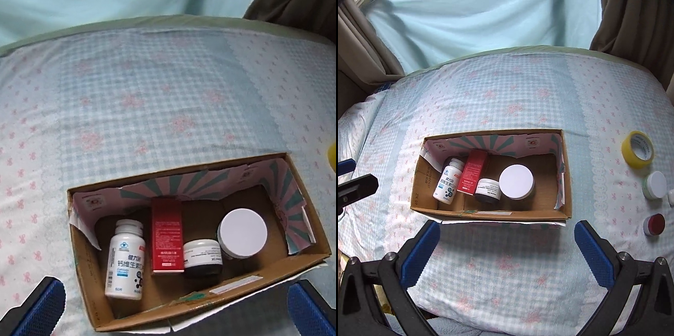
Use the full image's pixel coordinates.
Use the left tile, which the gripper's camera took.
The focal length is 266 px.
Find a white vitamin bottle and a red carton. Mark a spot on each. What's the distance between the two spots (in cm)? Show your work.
White vitamin bottle: pixel (127, 259), depth ≈ 32.9 cm
Red carton: pixel (166, 240), depth ≈ 35.5 cm
Gap in the image plane ≈ 5.4 cm
Depth gap = 35.5 - 32.9 = 2.6 cm
Distance = √(gap in the image plane² + depth gap²) = √(5.4² + 2.6²) = 6.0 cm
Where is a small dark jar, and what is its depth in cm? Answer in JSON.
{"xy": [202, 256], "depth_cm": 34.1}
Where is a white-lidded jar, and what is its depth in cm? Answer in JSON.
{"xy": [242, 232], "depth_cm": 35.9}
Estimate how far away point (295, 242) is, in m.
0.384
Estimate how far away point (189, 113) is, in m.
0.488
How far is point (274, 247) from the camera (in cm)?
41.1
